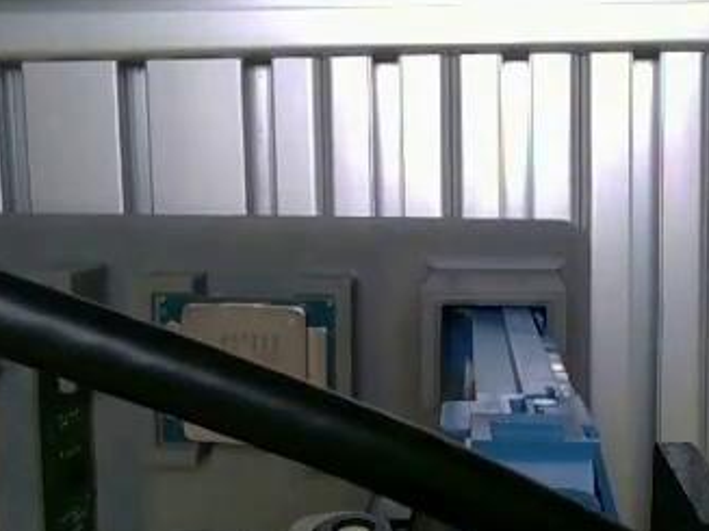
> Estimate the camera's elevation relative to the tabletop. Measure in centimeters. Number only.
26.7
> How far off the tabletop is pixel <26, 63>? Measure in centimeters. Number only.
0.0
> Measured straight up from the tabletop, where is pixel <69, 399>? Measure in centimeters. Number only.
2.0
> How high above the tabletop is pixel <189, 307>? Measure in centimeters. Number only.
2.1
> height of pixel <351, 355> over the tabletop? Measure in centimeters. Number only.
1.7
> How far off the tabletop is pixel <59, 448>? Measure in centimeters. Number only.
2.5
